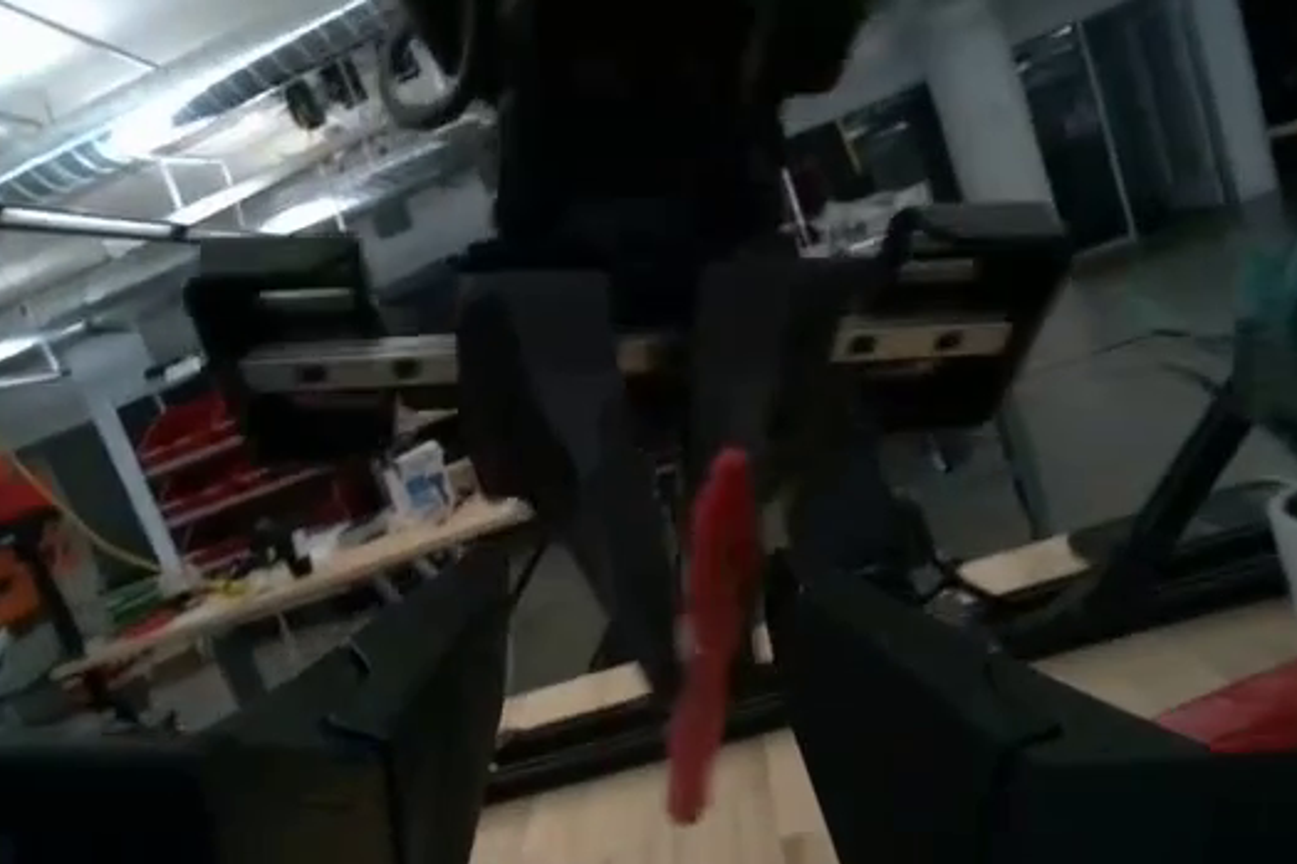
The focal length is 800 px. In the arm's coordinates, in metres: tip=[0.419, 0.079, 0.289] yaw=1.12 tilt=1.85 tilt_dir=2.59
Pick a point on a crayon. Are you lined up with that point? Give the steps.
Crayon: at (709, 583)
Spot straight below the gripper: (683, 665)
Offset right in the image ≈ 0.008 m
Offset up in the image ≈ 0.000 m
Image right, in the arm's axes = (cos(yaw), sin(yaw)) = (cos(1.12), sin(1.12)) = (0.436, 0.900)
Image up, in the arm's axes = (-sin(yaw), cos(yaw)) = (-0.900, 0.436)
Move = offset right × image right + offset up × image up = 0.008 × (0.436, 0.900) + 0.000 × (-0.900, 0.436) = (0.003, 0.007) m
Goal = tip + move = (0.419, 0.079) + (0.003, 0.007) = (0.422, 0.086) m
Distance to move = √(0.003² + 0.007²) = 0.008 m
Lined up (within 0.02 m)? 0.008 < 0.02, so yes
